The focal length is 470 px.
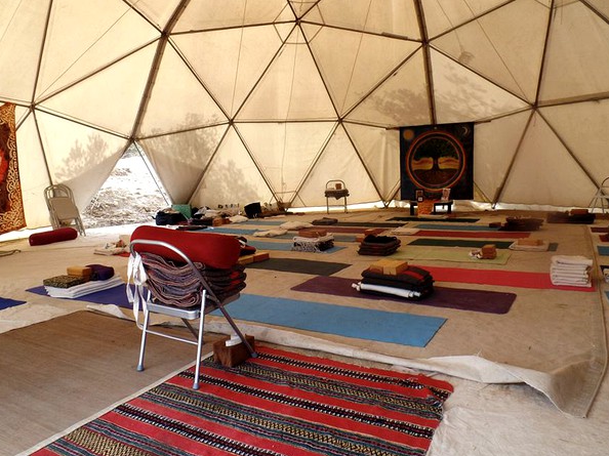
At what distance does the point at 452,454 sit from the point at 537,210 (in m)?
11.9

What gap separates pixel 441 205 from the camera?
13.1m

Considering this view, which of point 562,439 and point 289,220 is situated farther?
point 289,220

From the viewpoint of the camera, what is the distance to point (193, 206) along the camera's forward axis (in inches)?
596

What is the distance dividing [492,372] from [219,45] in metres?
11.8

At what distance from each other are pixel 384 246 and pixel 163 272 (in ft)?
14.5

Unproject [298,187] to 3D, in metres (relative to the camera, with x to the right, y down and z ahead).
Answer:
(-0.18, -1.33, 15.18)

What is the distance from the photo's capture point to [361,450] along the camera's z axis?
7.76 ft

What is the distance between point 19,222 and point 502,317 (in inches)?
413

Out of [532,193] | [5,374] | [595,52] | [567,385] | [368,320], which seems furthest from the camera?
[532,193]

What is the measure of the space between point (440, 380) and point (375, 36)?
1150 centimetres

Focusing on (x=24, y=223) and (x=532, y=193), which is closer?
(x=24, y=223)

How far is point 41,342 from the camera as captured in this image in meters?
4.08

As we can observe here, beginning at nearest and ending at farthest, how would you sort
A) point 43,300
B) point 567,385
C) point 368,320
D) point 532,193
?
point 567,385
point 368,320
point 43,300
point 532,193

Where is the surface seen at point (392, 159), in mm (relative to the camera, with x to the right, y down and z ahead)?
(2745, -2155, 14742)

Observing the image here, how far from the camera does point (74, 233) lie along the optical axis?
35.4 ft

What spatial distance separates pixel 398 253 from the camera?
24.2ft

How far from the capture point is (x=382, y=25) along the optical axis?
40.6 ft

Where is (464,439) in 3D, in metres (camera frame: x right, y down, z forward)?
(0.82, 1.08, 2.43)

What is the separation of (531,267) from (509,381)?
3504 mm

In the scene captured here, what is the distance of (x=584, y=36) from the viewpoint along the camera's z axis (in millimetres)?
10332

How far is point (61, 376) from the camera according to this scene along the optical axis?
11.0 ft
